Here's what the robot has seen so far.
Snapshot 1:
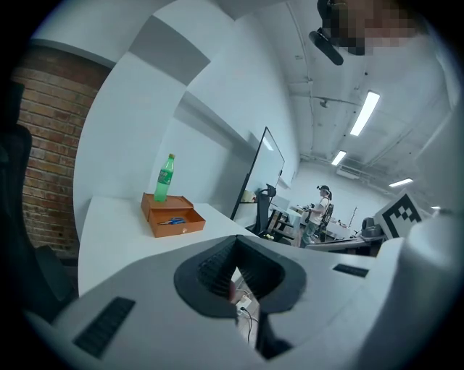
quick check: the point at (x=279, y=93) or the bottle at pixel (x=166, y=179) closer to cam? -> The bottle at pixel (x=166, y=179)
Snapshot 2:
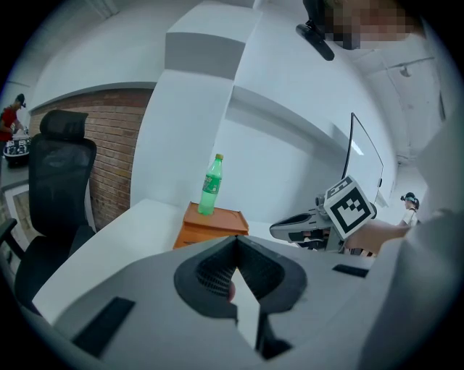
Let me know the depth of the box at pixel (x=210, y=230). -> 37 centimeters
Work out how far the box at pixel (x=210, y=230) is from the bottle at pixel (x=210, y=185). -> 16 centimeters
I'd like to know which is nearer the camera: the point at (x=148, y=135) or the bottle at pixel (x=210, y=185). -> The bottle at pixel (x=210, y=185)
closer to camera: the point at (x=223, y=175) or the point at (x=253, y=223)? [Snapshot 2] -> The point at (x=253, y=223)
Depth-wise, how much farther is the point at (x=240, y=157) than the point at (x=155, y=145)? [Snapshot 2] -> 25 centimeters
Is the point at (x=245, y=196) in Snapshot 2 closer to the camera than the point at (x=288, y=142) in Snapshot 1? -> Yep
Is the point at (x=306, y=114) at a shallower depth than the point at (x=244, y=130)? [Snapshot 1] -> Nope
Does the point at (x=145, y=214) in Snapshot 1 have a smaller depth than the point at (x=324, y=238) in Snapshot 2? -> Nope
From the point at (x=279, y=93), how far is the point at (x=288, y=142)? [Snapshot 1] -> 122 centimeters
